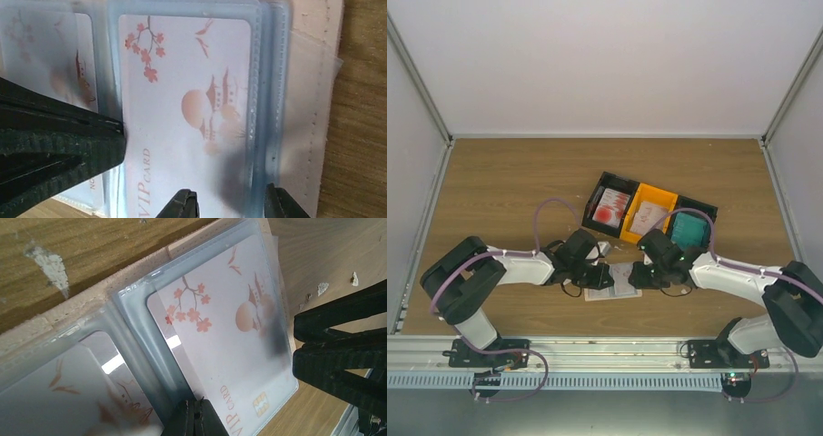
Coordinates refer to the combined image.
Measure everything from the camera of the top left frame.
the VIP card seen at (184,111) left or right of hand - Left
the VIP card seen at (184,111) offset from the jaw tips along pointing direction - 2 centimeters
